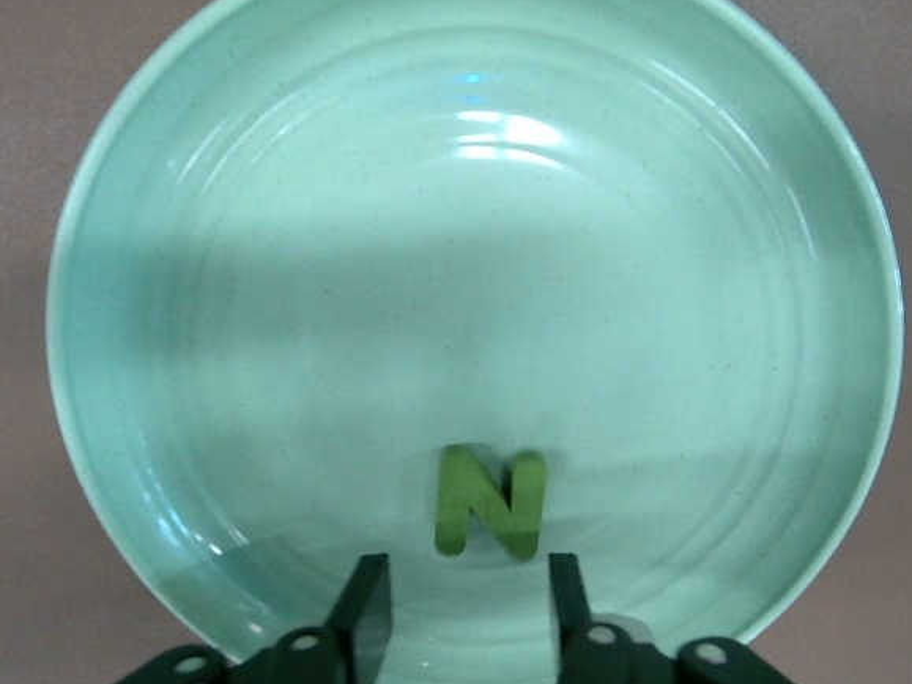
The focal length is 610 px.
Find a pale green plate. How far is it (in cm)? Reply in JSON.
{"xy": [383, 223], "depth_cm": 15.1}
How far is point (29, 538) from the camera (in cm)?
18.1
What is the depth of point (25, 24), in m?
0.140
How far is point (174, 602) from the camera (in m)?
0.161
